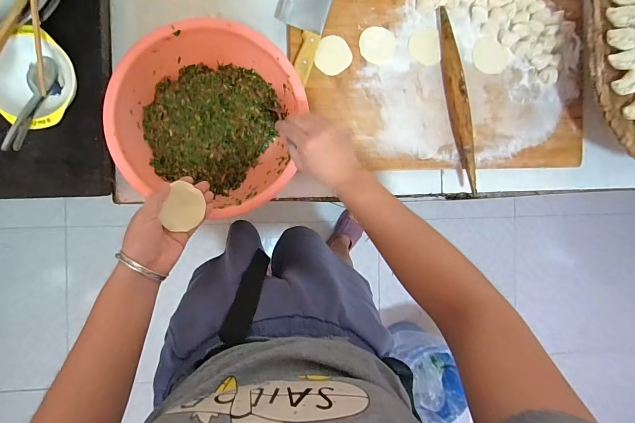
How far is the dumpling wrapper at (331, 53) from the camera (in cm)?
58.5
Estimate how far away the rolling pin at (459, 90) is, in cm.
60.4
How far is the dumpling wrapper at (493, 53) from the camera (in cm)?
62.4
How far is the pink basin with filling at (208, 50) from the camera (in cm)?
53.9
